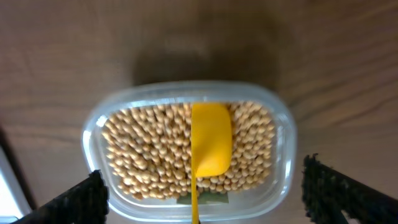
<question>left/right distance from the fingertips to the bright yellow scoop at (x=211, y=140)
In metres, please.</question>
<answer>Should be 0.010m to the right.</answer>
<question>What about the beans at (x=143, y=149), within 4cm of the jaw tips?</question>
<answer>No.</answer>
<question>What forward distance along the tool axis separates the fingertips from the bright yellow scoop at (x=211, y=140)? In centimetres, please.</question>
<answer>About 5.5cm along the axis.</answer>
